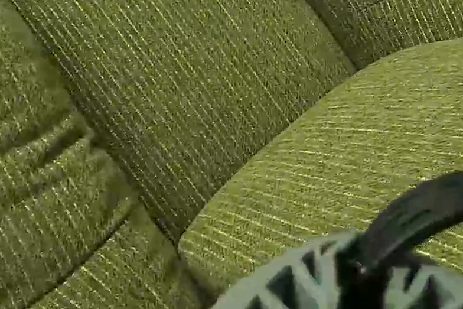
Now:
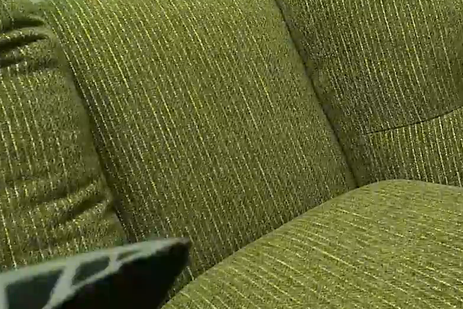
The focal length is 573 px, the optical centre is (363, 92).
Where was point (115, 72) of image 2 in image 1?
out of view
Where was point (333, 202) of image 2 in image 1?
[344, 85]
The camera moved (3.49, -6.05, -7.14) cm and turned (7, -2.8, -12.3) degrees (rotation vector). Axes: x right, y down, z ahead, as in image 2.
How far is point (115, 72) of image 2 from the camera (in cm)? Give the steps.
Same point in image 1: out of view, so can't triangulate
Estimated depth ≈ 63.1 cm
